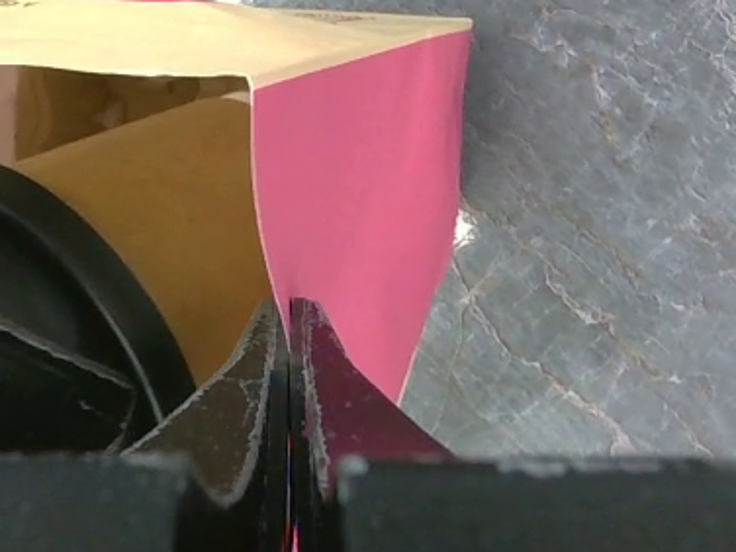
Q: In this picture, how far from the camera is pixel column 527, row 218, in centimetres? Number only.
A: 39.7
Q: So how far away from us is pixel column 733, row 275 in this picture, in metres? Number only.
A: 0.396
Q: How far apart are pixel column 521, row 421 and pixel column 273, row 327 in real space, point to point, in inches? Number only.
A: 12.6
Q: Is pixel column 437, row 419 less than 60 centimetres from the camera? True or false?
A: True
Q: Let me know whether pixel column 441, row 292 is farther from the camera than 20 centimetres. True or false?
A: True
